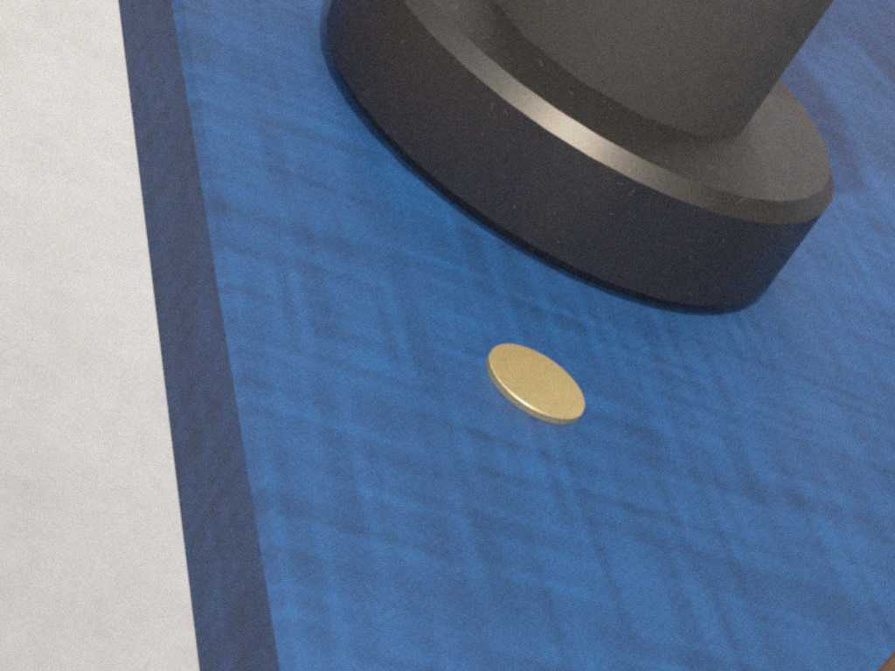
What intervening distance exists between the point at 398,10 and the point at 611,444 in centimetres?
12.4

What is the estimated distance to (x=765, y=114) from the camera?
1.847 feet

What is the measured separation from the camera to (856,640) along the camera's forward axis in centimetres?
44.3

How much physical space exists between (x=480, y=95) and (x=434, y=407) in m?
0.096

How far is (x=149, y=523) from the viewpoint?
1467 millimetres

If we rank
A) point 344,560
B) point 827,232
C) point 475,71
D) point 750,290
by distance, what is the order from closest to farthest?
point 344,560, point 475,71, point 750,290, point 827,232

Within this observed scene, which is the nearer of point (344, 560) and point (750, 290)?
point (344, 560)

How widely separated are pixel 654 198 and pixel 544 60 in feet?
0.149

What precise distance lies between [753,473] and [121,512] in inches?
40.57

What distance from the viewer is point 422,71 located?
0.502m

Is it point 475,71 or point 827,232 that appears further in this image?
point 827,232

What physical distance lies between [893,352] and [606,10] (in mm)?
136

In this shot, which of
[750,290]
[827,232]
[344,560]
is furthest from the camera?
[827,232]

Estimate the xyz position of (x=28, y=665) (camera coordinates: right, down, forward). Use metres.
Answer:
(-0.258, 0.203, 1.300)

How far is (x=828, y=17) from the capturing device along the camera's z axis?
79.5 centimetres

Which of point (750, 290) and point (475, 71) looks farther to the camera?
point (750, 290)

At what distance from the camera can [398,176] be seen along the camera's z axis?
505 millimetres

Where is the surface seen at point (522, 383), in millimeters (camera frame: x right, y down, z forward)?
(16, 10, 452)

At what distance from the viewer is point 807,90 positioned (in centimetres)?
71.4

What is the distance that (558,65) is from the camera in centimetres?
51.4

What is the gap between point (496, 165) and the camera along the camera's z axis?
1.632 ft

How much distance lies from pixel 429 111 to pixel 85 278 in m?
1.198

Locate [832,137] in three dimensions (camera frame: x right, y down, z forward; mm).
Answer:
(126, -65, 689)
